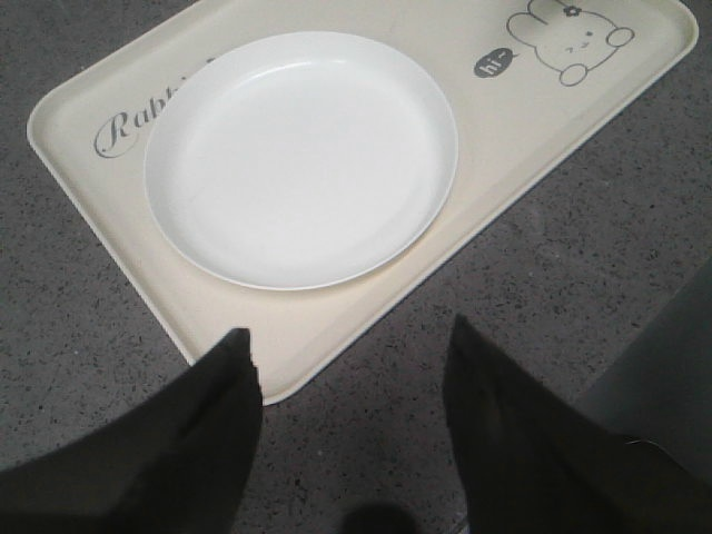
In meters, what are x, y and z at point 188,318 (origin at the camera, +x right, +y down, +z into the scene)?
(-0.091, 0.041, 0.297)

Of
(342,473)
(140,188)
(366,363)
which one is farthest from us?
(140,188)

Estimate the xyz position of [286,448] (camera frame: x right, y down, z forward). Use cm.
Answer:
(-3.4, 9.9, 26.3)

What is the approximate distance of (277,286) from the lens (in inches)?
11.65

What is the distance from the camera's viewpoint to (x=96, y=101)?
14.86 inches

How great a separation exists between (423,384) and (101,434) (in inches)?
8.35

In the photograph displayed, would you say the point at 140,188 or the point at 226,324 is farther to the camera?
the point at 140,188

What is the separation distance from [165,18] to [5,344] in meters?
0.257

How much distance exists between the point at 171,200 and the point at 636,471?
29.9cm

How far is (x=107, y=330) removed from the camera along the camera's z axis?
300 mm

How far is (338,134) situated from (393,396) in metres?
0.165

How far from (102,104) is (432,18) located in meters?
0.235

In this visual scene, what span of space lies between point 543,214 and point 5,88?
1.248ft

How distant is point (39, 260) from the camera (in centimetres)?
32.4

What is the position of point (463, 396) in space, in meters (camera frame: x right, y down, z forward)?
(0.021, 0.030, 0.107)

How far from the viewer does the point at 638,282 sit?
0.286 m

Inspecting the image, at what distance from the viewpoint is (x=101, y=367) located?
290mm

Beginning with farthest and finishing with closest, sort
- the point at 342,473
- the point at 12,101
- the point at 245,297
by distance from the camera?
1. the point at 12,101
2. the point at 245,297
3. the point at 342,473

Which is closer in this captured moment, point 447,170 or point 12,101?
point 447,170

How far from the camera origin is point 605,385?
10.39 inches

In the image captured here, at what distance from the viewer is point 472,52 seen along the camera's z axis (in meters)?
0.368

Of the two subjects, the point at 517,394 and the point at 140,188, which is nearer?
the point at 517,394

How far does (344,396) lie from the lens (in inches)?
10.70
